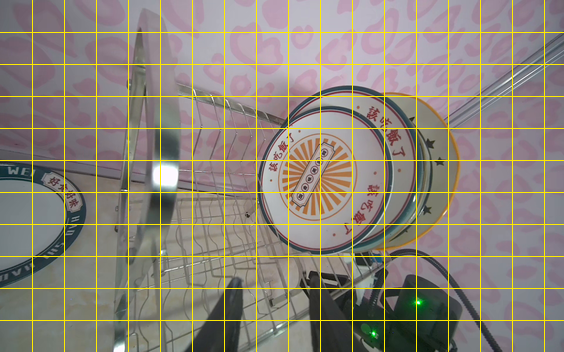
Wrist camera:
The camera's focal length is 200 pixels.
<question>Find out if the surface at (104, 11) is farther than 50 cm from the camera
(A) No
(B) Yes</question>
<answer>(A) No</answer>
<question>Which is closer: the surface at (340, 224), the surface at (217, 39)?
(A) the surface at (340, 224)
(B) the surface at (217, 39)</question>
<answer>(A) the surface at (340, 224)</answer>
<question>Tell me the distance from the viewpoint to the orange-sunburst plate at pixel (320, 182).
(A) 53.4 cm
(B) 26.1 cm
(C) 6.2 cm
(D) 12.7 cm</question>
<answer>(B) 26.1 cm</answer>
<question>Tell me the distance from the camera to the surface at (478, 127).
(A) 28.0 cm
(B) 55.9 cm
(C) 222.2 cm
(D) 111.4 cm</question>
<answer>(B) 55.9 cm</answer>
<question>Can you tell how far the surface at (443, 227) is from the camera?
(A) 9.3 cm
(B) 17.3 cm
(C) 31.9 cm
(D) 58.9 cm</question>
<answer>(D) 58.9 cm</answer>
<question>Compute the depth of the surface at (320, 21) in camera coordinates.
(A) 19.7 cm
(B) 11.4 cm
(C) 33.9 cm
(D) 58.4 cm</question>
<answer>(C) 33.9 cm</answer>
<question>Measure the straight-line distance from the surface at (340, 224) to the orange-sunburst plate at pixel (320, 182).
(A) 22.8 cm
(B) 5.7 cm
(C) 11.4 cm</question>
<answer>(B) 5.7 cm</answer>
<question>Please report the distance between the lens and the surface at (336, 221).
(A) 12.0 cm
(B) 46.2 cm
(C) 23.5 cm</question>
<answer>(C) 23.5 cm</answer>
